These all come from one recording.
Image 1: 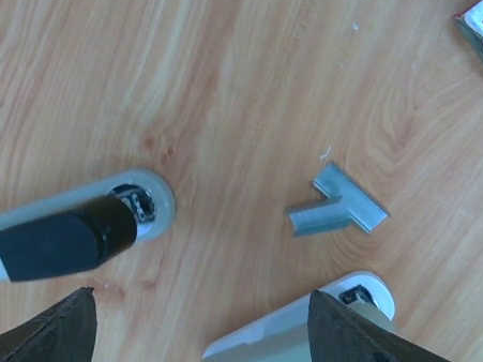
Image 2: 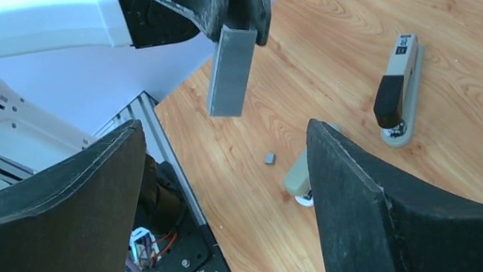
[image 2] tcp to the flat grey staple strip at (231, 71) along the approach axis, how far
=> Along the gripper's pointing direction, the flat grey staple strip at (231, 71) lies ahead of the fingertips by 0.5 inches.
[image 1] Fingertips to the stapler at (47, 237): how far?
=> Distance from the claw tips to the stapler at (47, 237) is estimated at 3.2 inches.
